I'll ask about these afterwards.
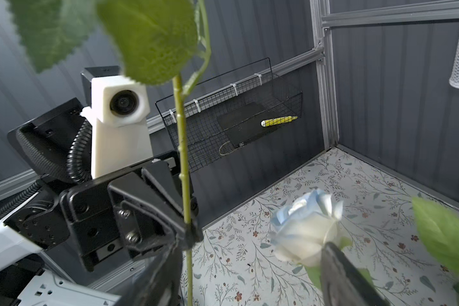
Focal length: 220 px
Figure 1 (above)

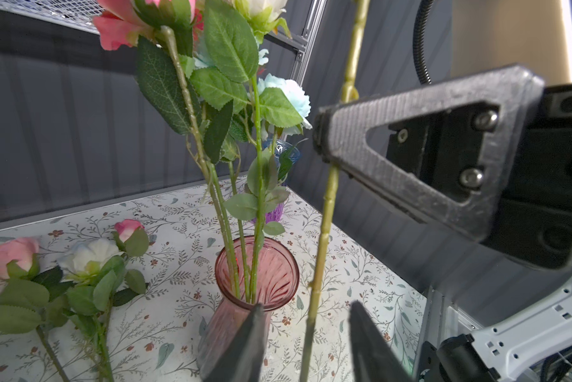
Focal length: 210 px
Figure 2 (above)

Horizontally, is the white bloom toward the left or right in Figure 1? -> right
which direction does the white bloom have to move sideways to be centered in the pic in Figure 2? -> right
